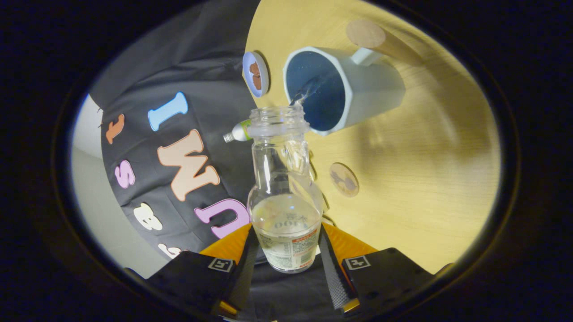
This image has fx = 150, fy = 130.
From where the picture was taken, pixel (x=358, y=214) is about 31 centimeters away.
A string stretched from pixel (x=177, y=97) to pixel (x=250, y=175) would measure 70 centimeters.
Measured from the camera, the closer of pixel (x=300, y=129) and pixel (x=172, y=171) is pixel (x=300, y=129).
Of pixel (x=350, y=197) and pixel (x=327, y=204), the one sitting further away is pixel (x=327, y=204).
